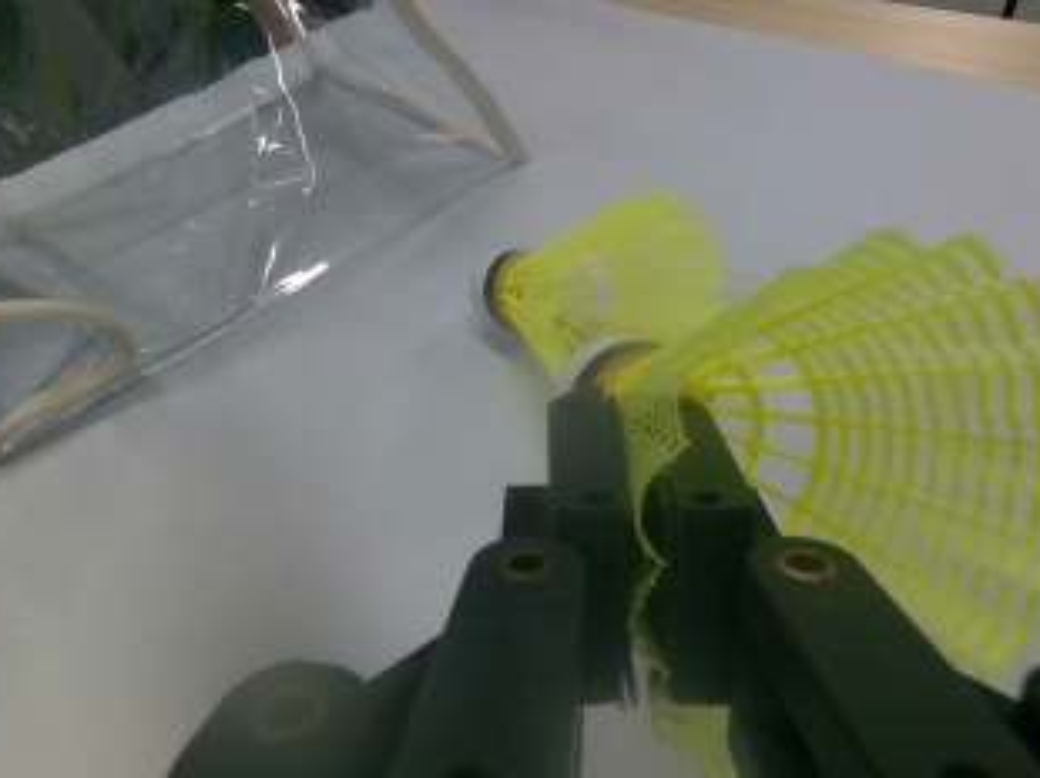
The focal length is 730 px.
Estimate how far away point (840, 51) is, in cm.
33.6
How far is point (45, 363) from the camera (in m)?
0.286
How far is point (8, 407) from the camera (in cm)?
27.1
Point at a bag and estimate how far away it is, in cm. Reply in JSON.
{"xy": [129, 159], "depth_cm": 41.6}
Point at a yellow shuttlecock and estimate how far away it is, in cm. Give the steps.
Pixel: (622, 280)
Edge pixels: (517, 329), (711, 238)
Apparent size = sqrt((711 - 517)^2 + (329 - 238)^2) = 214 px
Physical size ≈ 6.4 cm
Depth = focal length * physical size / apparent size = 730 * 6.4 / 214 = 21.8 cm
